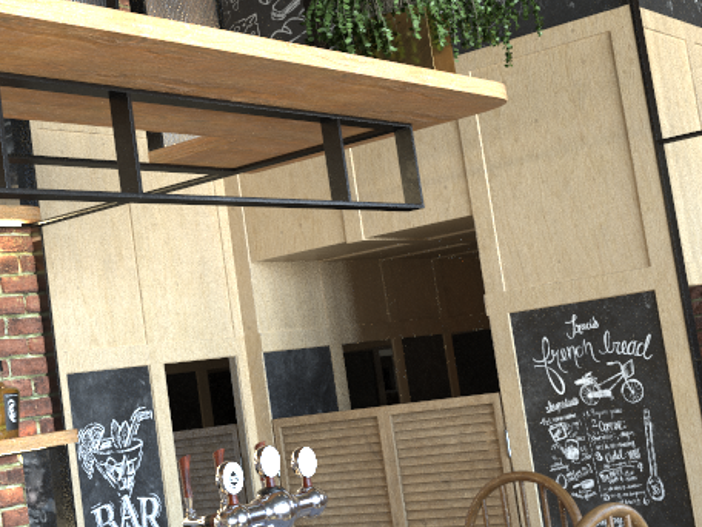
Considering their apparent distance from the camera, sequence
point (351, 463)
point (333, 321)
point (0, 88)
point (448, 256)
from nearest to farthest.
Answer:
point (0, 88)
point (351, 463)
point (333, 321)
point (448, 256)

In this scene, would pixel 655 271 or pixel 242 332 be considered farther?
pixel 242 332

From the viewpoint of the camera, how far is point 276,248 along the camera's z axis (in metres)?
5.04

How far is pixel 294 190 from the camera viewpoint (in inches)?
196

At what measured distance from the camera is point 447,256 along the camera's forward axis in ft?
20.2

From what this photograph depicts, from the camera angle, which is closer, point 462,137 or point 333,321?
point 462,137

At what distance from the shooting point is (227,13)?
5.17 metres

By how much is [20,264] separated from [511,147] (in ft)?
5.38

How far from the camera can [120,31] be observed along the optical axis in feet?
7.38

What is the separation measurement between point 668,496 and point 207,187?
78.9 inches

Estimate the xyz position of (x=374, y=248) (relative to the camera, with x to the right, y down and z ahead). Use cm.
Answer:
(9, -6, 530)

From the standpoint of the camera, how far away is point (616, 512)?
2798 mm

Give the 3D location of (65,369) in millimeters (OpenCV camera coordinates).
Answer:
(-923, 342, 4339)

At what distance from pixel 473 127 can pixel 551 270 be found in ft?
1.80

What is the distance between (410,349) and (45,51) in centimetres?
379

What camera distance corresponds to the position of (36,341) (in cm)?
427

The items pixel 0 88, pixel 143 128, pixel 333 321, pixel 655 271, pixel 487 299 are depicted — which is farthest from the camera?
pixel 333 321

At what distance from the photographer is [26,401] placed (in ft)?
13.8

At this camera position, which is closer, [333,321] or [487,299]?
[487,299]

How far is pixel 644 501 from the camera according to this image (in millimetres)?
4262

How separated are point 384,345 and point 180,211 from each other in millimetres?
1239

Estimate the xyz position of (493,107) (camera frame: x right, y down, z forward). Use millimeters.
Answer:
(357, -396, 3471)

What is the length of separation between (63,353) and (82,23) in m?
2.33
